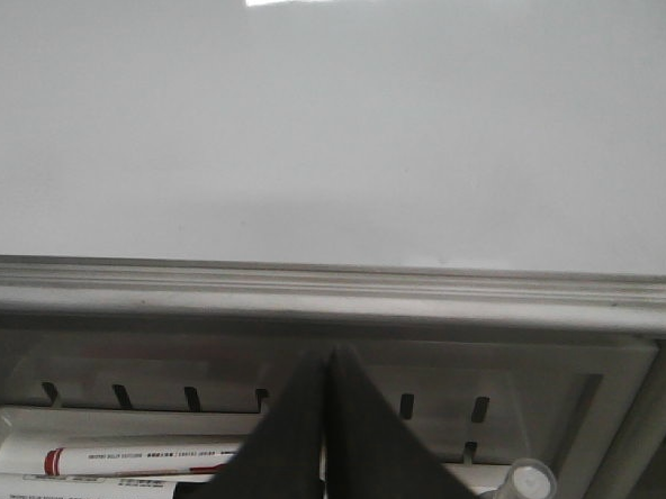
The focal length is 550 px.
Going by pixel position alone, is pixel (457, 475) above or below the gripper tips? below
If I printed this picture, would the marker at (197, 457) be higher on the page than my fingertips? no
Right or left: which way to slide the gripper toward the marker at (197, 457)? left
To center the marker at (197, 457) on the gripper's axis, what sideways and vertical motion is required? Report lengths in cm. left by 7.3 centimeters, down by 14.9 centimeters
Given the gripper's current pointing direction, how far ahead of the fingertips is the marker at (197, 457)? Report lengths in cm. 14.5 centimeters
